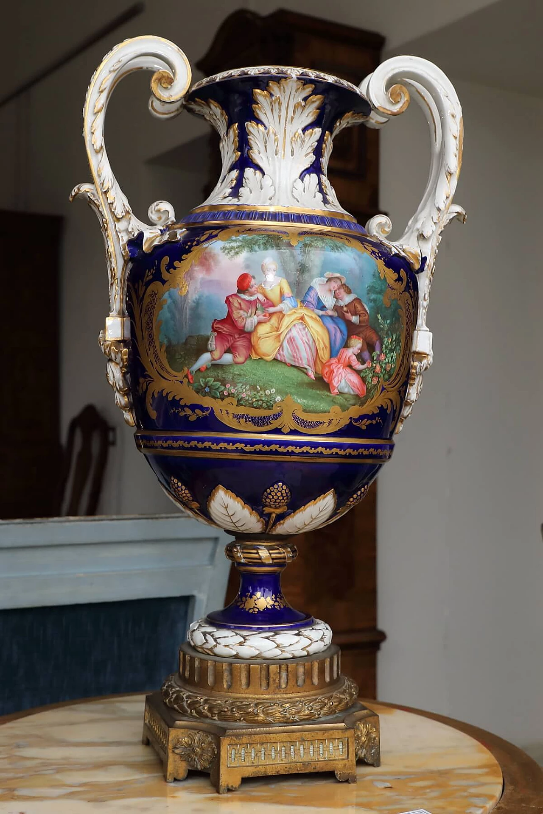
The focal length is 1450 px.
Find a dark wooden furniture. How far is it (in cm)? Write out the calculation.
Location: (353, 181)
Endpoints: (300, 15), (363, 693)
Size in pixels = sqrt((363 - 300)^2 + (693 - 15)^2) = 681 px
Real size ≈ 210.0 cm
Depth = focal length * real size / size in pixels = 1450 * 210.0 / 681 = 447.1 cm
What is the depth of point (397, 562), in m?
4.627
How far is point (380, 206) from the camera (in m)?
4.569
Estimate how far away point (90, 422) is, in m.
6.191
